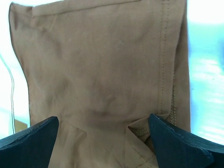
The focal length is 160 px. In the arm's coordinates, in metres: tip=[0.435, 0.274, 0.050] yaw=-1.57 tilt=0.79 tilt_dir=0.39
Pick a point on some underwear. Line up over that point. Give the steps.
Underwear: pixel (100, 72)
Going straight down, the gripper lands at: (110, 113)
Error right in the image ≈ -0.010 m
Error up in the image ≈ 0.043 m
Image right, in the arm's axes = (cos(yaw), sin(yaw)) = (cos(-1.57), sin(-1.57)) = (0.001, -1.000)
Image up, in the arm's axes = (-sin(yaw), cos(yaw)) = (1.000, 0.001)
Move = error right × image right + error up × image up = -0.010 × (0.001, -1.000) + 0.043 × (1.000, 0.001) = (0.043, 0.010) m
New position = tip + move = (0.435, 0.274) + (0.043, 0.010) = (0.478, 0.284) m
Distance to move = √(0.043² + 0.010²) = 0.044 m
Already lined up (within 0.02 m)? 0.044 ≥ 0.02, so no
